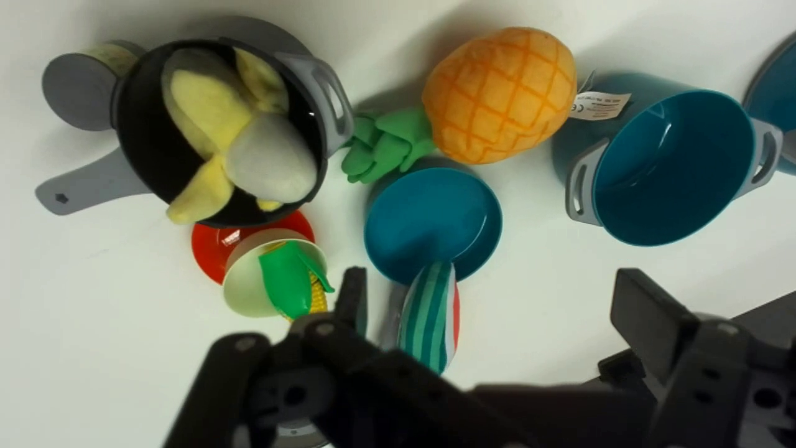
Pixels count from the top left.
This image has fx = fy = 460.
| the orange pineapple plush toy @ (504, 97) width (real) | 9.3 cm |
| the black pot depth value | 26.8 cm |
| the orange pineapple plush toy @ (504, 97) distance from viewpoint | 26.7 cm |
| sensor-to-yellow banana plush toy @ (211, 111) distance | 25.5 cm |
